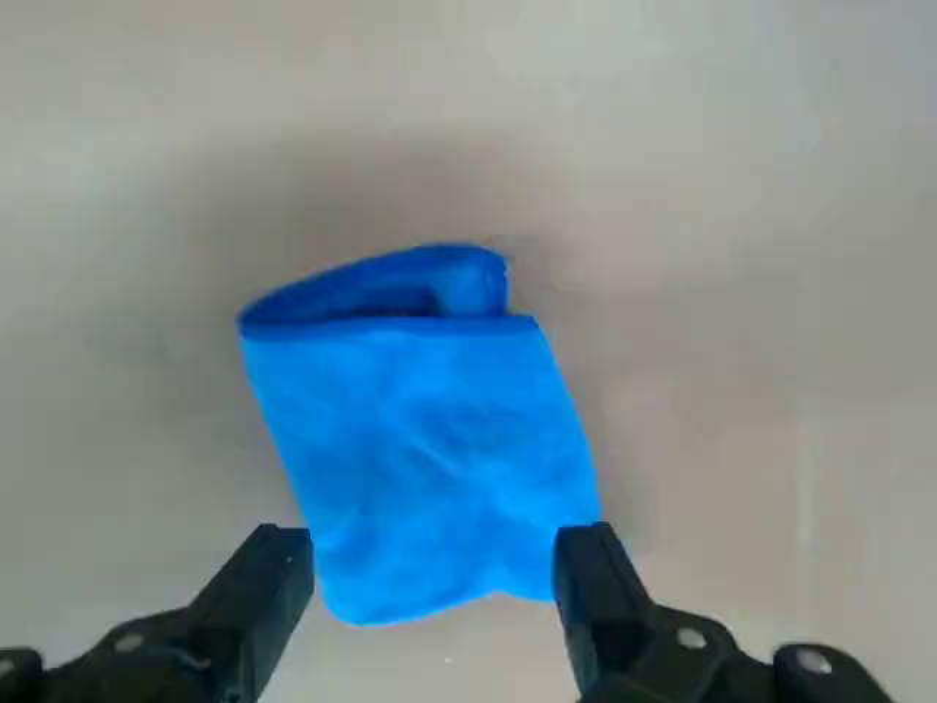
<question>Range to the blue cloth at pixel (417, 409)? (Unit: centimeters) Leave out the unit.</question>
<answer>20.6</answer>
<question>I need the width of the blue cloth at pixel (417, 409). (Unit: centimeters) Leave out the unit.</question>
<answer>11.0</answer>
